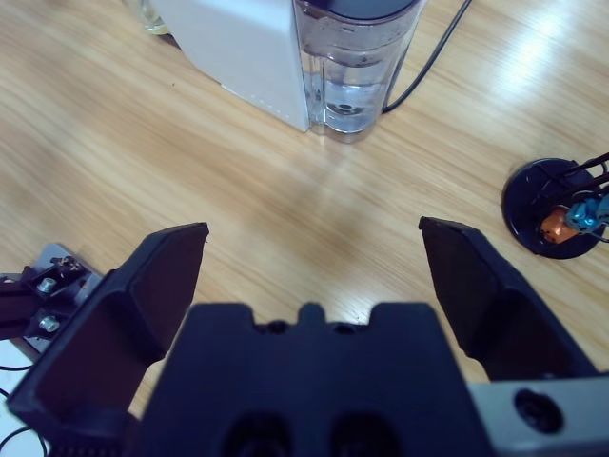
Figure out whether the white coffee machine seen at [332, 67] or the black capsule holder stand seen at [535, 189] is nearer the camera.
The white coffee machine.
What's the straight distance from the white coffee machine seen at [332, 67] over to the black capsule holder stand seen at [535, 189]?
Approximately 252 mm.
